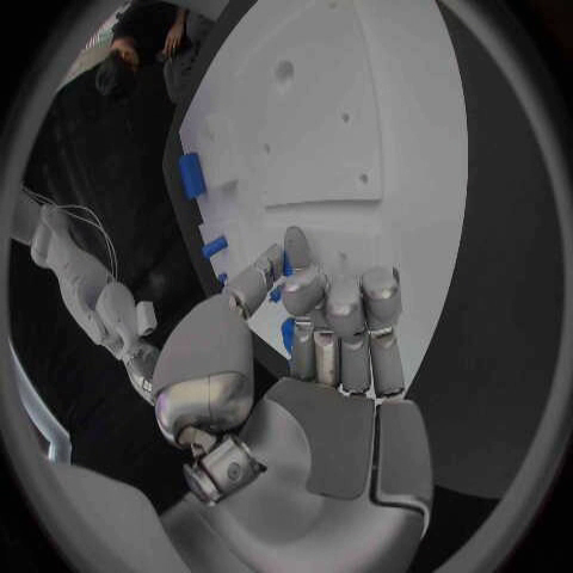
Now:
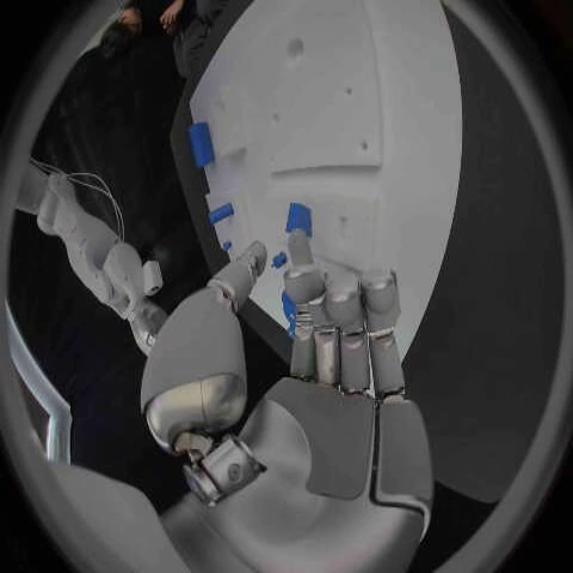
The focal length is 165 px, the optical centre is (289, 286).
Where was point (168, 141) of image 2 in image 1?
[161, 170]
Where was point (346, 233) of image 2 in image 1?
[347, 269]
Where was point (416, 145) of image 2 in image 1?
[417, 172]
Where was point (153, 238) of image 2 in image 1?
[148, 268]
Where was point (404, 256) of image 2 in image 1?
[407, 287]
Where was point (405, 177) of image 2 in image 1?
[407, 207]
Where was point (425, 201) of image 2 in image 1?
[429, 230]
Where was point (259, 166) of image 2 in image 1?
[252, 199]
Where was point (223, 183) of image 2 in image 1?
[216, 215]
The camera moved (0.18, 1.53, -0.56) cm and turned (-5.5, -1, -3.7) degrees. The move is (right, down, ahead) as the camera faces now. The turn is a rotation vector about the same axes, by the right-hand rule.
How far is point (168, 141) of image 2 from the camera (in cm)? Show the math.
In image 1: (161, 170)
Lens distortion: too large to triangulate
Estimated depth ≈ 41.9 cm
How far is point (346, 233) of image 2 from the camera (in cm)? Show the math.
In image 1: (347, 269)
Lens distortion: too large to triangulate
Estimated depth ≈ 12.7 cm
